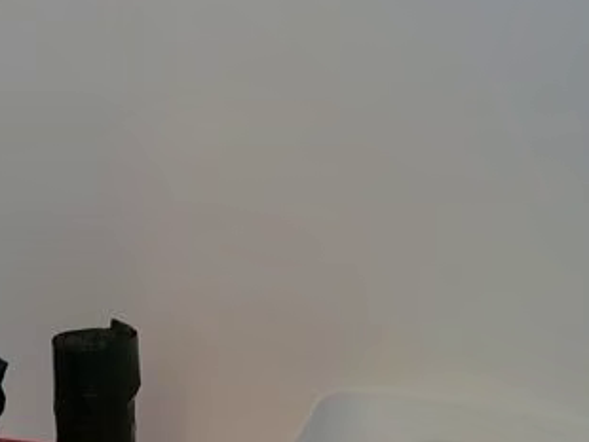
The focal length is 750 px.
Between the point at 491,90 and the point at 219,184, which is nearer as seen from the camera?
the point at 491,90

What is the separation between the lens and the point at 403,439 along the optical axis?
464 mm

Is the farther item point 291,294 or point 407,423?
point 291,294

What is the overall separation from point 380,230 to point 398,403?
0.108 meters

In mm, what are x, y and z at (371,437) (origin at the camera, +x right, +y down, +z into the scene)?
(48, 136, 467)

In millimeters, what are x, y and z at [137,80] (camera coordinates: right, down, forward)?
(-102, -91, 489)

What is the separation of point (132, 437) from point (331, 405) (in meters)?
0.125

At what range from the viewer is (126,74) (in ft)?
1.608

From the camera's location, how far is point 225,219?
0.497 m

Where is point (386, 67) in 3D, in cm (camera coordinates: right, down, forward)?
(5.3, -8.9, 45.6)

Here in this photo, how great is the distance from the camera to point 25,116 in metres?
0.511

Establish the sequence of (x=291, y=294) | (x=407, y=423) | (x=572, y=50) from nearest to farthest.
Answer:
1. (x=572, y=50)
2. (x=407, y=423)
3. (x=291, y=294)

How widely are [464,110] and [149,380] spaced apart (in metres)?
0.284

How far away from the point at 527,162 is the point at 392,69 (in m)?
0.094

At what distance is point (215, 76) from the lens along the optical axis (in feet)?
1.568

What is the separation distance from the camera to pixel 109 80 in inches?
19.42

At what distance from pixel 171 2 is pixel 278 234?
0.160m

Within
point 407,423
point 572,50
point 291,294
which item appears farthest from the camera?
point 291,294

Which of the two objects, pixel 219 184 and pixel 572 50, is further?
pixel 219 184

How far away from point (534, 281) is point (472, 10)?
0.162m

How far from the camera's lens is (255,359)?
1.688ft

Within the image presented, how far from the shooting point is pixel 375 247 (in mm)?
480

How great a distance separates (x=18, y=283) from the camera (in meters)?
0.542
